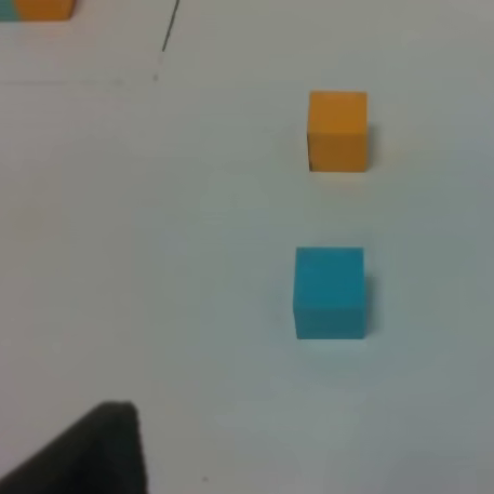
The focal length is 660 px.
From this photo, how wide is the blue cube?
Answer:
about 4.1 centimeters
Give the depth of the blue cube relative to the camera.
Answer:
about 37.5 centimeters
